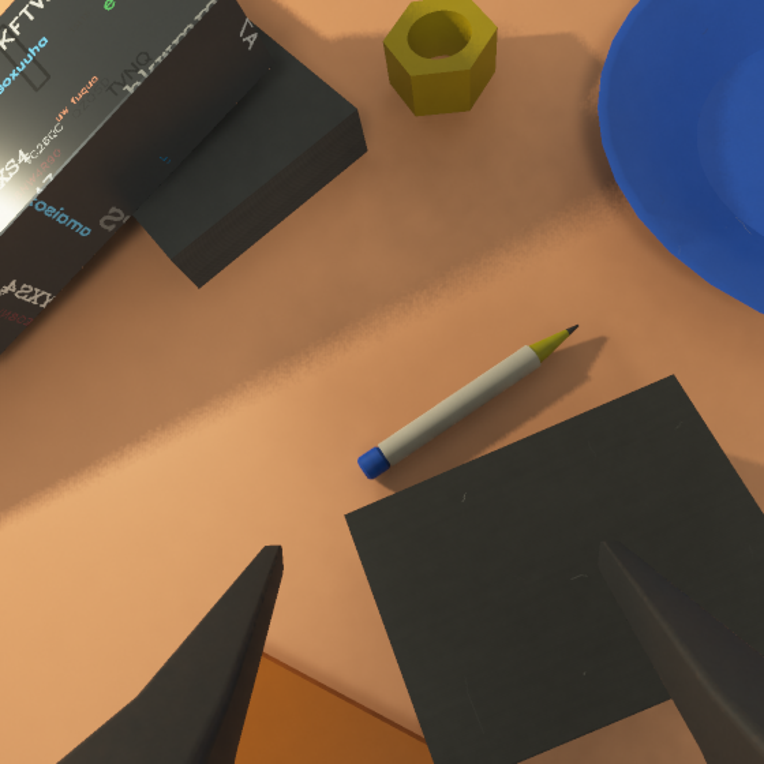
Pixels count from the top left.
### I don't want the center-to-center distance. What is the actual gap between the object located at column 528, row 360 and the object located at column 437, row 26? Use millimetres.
104

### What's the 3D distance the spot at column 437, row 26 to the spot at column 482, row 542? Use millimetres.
206

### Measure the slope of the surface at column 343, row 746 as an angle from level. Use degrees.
0

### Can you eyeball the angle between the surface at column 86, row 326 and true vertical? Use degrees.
90

